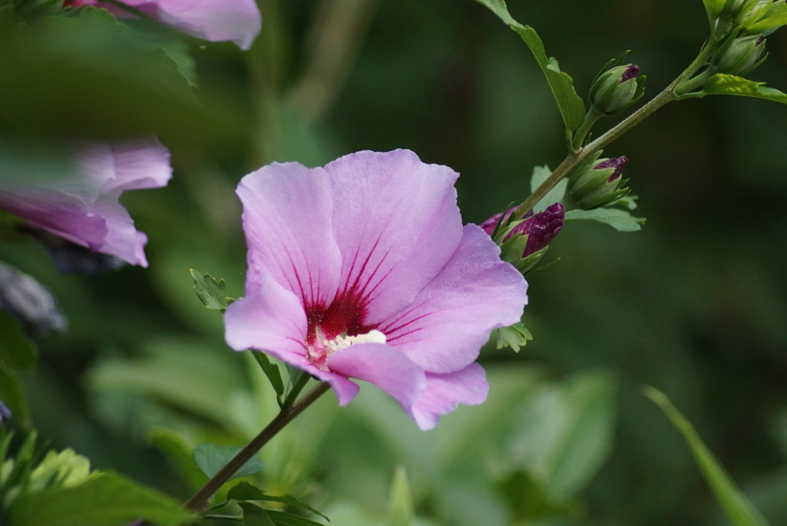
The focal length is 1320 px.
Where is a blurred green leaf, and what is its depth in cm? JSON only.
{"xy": [98, 504], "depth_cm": 33.5}
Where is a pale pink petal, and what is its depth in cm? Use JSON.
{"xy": [393, 226], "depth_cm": 39.4}
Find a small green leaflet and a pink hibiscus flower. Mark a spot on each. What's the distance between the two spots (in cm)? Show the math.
Small green leaflet: pixel (262, 496), depth ≈ 37.7 cm
Pink hibiscus flower: pixel (371, 280), depth ≈ 40.0 cm
Offset in the image plane ≈ 6.9 cm
Depth offset = 40.0 - 37.7 = 2.3 cm
Total distance = sqrt(offset in the image plane^2 + depth offset^2) = sqrt(6.9^2 + 2.3^2) = 7.3 cm
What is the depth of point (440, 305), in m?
0.39
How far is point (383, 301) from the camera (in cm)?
40.1
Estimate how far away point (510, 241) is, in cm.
39.1
